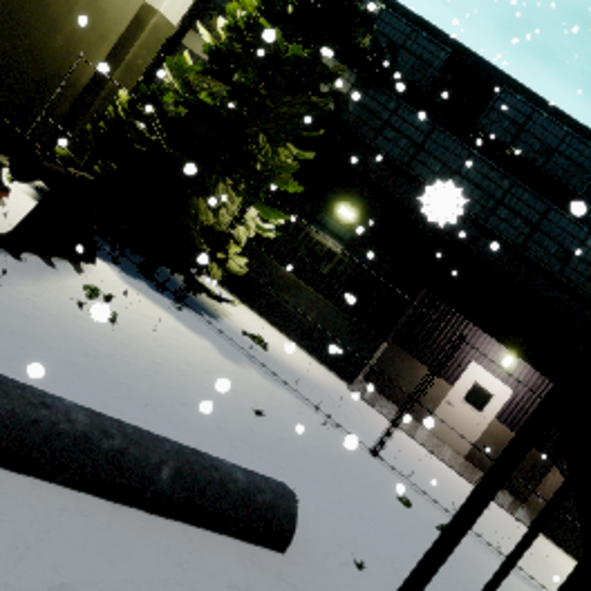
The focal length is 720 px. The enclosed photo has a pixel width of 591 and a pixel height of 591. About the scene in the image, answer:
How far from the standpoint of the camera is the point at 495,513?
17399 millimetres

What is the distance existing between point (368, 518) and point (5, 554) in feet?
22.3

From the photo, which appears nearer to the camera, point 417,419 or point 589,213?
point 589,213

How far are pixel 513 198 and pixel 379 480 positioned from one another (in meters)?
9.47

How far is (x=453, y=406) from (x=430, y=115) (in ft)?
28.0

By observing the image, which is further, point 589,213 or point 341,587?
point 589,213

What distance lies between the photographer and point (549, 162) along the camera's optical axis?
21.9 m

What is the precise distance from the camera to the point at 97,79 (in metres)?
18.1

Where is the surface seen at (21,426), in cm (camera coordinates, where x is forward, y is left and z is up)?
(653, 238, -115)

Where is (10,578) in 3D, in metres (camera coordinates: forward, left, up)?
(5.33, 2.01, -2.03)

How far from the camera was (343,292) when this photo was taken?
2009 cm

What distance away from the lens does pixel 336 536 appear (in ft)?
32.2

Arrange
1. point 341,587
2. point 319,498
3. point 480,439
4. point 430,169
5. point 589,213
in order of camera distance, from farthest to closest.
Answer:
1. point 480,439
2. point 430,169
3. point 589,213
4. point 319,498
5. point 341,587

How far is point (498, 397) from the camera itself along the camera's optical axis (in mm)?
20974

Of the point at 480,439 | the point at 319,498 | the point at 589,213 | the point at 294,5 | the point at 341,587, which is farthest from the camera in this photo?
the point at 480,439

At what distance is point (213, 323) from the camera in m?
16.3

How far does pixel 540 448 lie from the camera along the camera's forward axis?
2061 centimetres

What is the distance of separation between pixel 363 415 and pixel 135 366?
8.35 metres

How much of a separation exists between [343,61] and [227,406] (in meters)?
12.3

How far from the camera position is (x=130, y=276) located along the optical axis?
15359 millimetres

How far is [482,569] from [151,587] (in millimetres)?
8226

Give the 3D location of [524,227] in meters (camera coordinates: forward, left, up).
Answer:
(19.11, -6.34, 1.86)

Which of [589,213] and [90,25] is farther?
[589,213]
